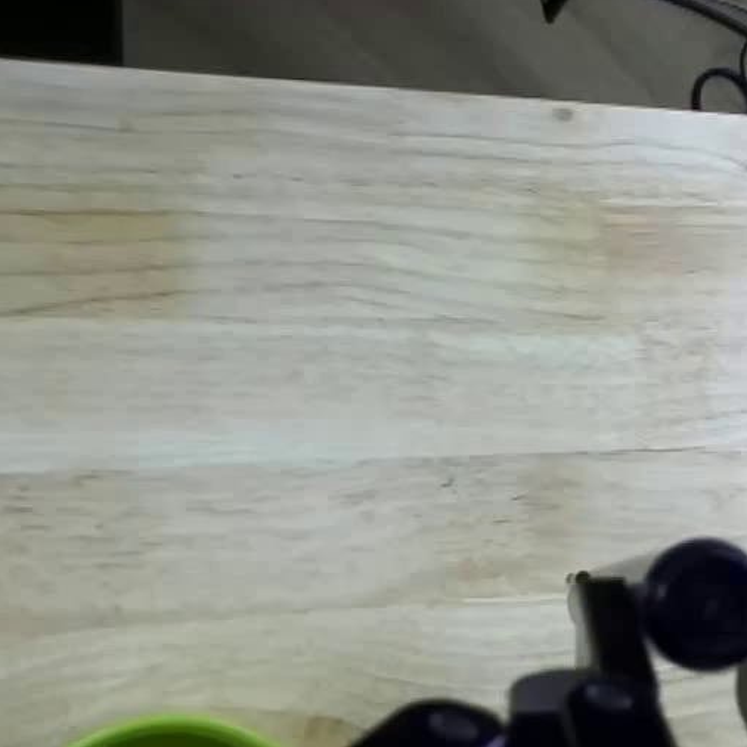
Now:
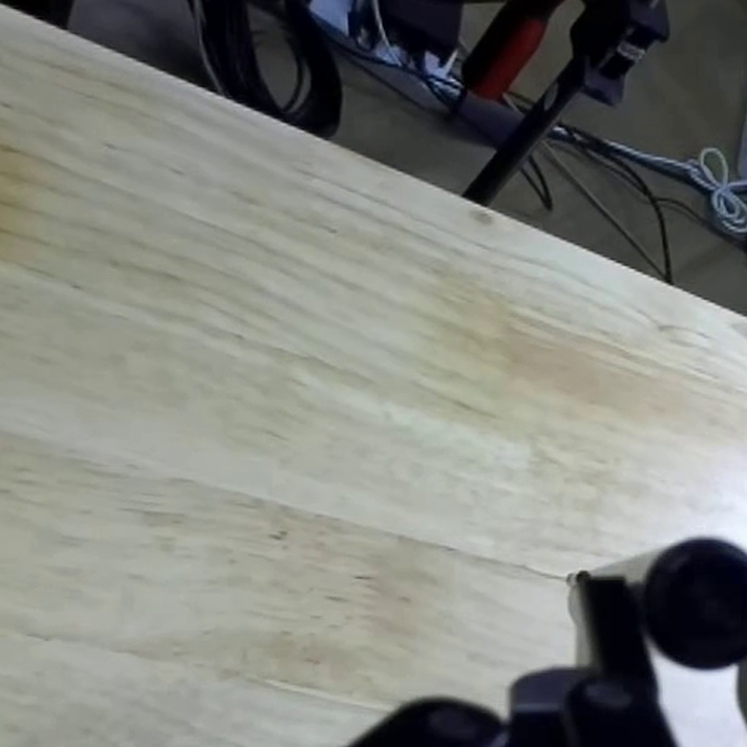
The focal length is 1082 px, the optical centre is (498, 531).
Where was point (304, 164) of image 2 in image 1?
[397, 125]
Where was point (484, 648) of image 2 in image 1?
[623, 528]
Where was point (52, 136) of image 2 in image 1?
[192, 186]
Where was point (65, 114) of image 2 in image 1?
[196, 159]
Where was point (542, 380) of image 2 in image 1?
[641, 266]
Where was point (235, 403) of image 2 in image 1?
[391, 381]
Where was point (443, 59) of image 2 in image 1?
out of view
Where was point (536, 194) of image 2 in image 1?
out of view
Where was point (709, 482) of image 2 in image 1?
out of view
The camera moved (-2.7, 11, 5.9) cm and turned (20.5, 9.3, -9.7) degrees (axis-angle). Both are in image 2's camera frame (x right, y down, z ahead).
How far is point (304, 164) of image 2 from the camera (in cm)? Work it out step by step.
In image 1: (397, 125)
Lens distortion: small
Corrected for the turn = (397, 125) rotated by (-20.5, -9.3, 9.7) degrees = (263, 499)
Disparity in y = 499 - 164 = 335 px
Pixels from centre = 499 - 531 = -32 px
Depth = (focal length · move down - pixels from centre · move ahead) / disparity = (1082 · 11 - (-32) · 5.9) / 335 = (11902 - (-188.8)) / 335 = 12090.8 / 335 = 36.1 cm
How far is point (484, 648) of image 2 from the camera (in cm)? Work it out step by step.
In image 1: (623, 528)
Lens distortion: small
Corrected for the turn = (623, 528) rotated by (-20.5, -9.3, 9.7) degrees = (412, 938)
Disparity in y = 938 - 648 = 290 px
Pixels from centre = 938 - 531 = 407 px
Depth = (focal length · move down - pixels from centre · move ahead) / disparity = (1082 · 11 - 407 · 5.9) / 290 = (11902 - 2401.3) / 290 = 9500.7 / 290 = 32.8 cm
